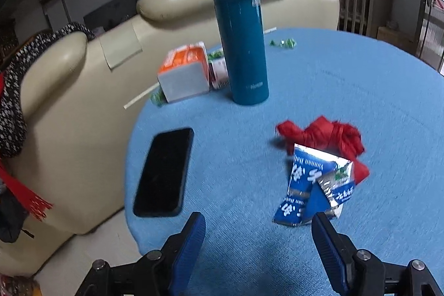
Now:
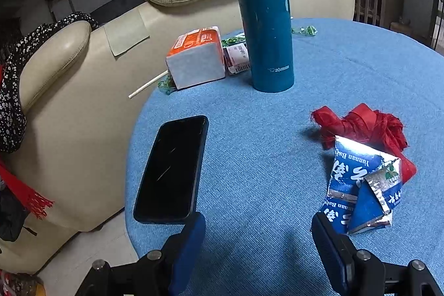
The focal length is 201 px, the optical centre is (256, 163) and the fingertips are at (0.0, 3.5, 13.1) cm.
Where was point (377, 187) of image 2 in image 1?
[326, 186]
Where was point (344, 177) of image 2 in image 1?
[301, 178]
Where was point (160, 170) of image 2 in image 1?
[154, 174]
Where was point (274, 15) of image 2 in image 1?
[249, 39]
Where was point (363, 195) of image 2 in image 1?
[314, 193]
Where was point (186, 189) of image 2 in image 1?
[176, 188]
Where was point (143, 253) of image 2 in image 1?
[144, 250]
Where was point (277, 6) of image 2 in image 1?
[251, 30]
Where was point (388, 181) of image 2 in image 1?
[337, 181]
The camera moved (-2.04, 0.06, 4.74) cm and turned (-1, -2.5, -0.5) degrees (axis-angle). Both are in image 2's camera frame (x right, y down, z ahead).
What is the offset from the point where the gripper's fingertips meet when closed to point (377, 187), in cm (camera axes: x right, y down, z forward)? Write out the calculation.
Same point in image 1: (326, 186)
Lens distortion: too large to triangulate
Depth: about 14.3 cm
Right of the camera: about 9.9 cm
Down from the camera: about 2.0 cm
From the fingertips = (right, down, depth) - fingertips = (9.9, 2.0, 14.3) - (0.0, 3.5, 13.1) = (9.9, -1.5, 1.2) cm
Would the fingertips close on that exact spot? no
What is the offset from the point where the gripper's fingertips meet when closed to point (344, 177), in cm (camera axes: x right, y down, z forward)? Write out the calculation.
Same point in image 1: (301, 178)
Lens distortion: too large to triangulate
Depth: about 17.1 cm
Right of the camera: about 8.0 cm
Down from the camera: about 1.2 cm
From the fingertips = (right, down, depth) - fingertips = (8.0, 1.2, 17.1) - (0.0, 3.5, 13.1) = (8.0, -2.3, 4.0) cm
Would the fingertips close on that exact spot? no
